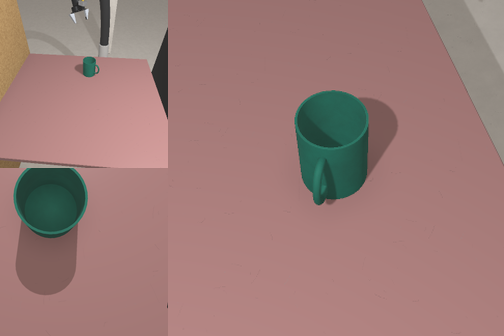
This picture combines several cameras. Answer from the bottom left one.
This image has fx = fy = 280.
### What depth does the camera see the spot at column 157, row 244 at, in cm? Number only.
46.1

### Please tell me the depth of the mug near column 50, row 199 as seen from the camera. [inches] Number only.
17.2

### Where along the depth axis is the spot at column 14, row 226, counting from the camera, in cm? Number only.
43.4

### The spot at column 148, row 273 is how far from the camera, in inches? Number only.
18.1

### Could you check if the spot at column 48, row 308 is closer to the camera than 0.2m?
No.

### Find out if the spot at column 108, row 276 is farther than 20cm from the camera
Yes.

